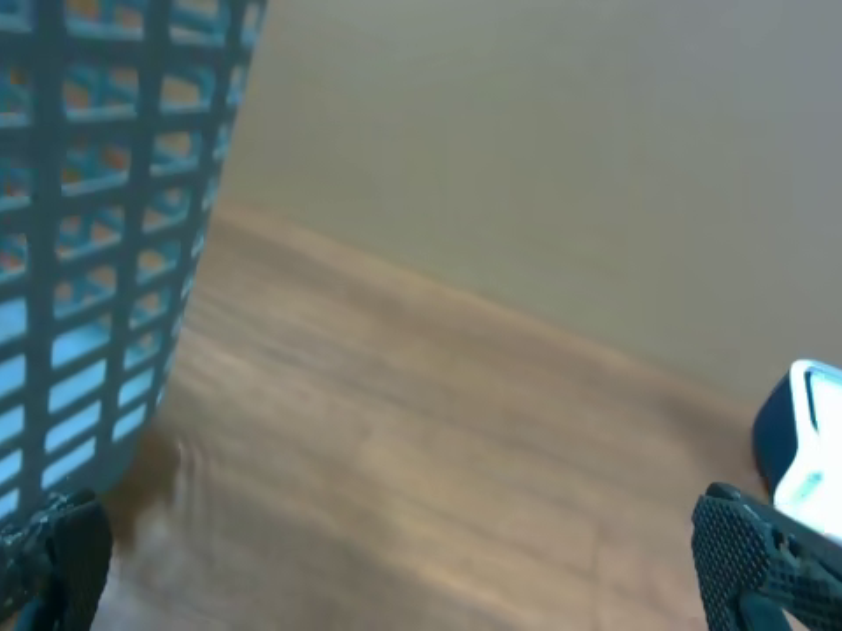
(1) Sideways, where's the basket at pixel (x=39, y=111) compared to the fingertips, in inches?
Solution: Just about 3.7 inches left.
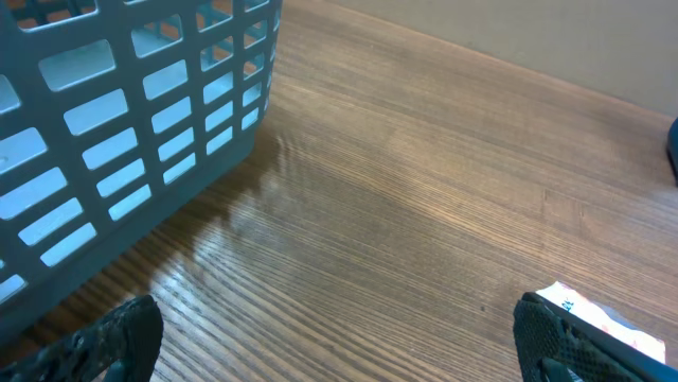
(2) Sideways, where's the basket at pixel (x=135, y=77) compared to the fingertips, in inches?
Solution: Just about 3.6 inches left.
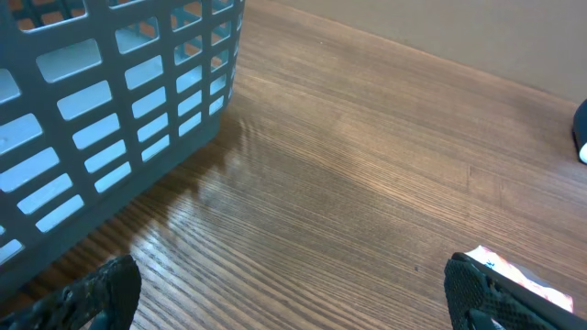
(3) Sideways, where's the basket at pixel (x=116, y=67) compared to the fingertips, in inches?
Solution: Just about 3.6 inches left.
